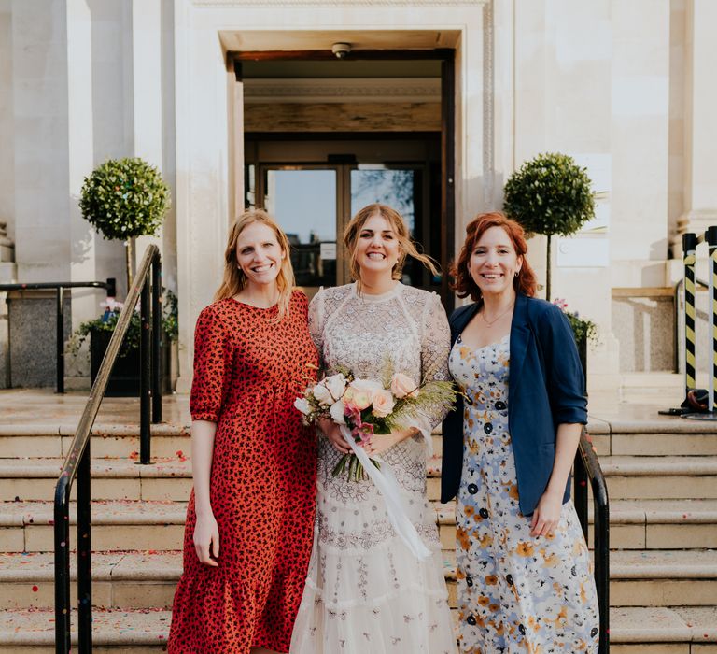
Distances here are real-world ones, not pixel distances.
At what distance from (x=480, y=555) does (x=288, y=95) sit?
30.1 feet

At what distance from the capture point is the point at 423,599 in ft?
8.57

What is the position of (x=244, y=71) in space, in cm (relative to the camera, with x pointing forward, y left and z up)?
(981, 154, 343)

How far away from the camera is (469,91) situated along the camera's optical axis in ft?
21.7

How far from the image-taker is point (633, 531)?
3.92 meters

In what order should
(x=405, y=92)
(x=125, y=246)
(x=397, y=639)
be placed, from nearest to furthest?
(x=397, y=639) < (x=125, y=246) < (x=405, y=92)

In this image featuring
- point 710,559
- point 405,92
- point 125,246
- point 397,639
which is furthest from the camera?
point 405,92

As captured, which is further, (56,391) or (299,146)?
(299,146)

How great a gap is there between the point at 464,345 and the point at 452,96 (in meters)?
4.82

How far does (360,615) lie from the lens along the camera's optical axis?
2566 millimetres

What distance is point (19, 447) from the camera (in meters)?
4.59

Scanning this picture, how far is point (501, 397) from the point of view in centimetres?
261

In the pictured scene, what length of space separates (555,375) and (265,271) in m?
1.09

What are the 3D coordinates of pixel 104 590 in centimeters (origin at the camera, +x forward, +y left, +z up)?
(356, 124, -128)

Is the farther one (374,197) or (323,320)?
(374,197)

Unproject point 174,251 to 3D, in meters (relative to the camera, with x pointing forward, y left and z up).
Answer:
(6.86, 1.73, 0.71)

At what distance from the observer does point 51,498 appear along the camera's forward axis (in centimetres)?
421

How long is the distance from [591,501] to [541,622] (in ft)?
5.68

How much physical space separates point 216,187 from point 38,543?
3764 millimetres

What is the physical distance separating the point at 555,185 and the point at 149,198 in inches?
135

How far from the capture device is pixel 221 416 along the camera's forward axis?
2613 mm

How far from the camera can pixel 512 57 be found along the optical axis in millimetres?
6570

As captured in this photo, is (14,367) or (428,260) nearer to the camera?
(428,260)
